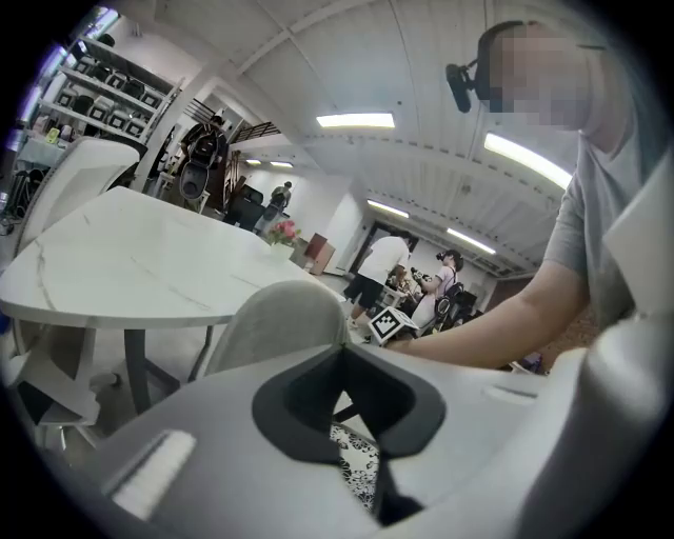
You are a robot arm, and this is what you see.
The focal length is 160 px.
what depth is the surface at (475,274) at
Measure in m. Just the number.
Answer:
4.0
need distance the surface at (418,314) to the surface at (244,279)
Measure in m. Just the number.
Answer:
1.8
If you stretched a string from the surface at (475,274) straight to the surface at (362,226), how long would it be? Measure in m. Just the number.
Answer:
3.9
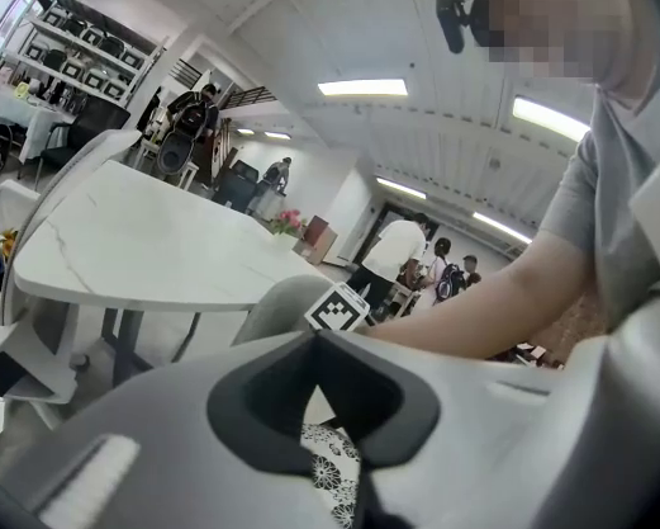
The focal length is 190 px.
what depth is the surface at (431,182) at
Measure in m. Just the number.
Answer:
3.6
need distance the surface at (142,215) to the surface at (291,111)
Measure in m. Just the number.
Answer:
3.8
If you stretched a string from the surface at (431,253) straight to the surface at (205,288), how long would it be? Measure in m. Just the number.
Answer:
5.4
